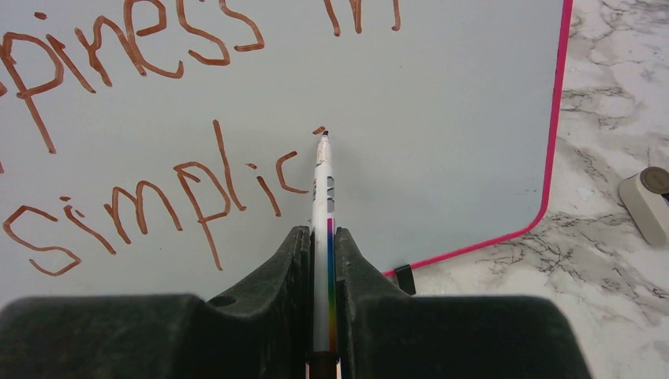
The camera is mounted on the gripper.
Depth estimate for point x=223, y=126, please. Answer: about 19.8 cm
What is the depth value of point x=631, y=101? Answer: about 35.7 cm
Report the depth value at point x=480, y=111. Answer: about 22.0 cm
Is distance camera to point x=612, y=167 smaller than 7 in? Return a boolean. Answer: false
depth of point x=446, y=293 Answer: about 29.3 cm
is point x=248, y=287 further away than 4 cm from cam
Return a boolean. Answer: true
